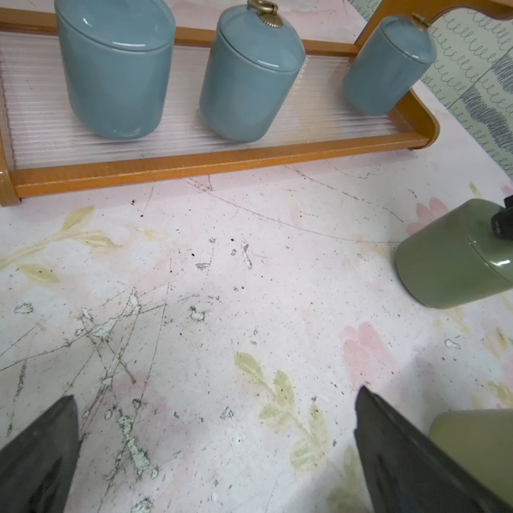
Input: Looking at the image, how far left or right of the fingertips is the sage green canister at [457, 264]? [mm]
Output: Right: 198 mm
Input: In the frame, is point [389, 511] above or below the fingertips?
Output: Below
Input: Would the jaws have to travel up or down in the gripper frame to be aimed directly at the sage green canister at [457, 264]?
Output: Down
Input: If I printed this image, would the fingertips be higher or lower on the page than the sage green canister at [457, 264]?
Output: Lower
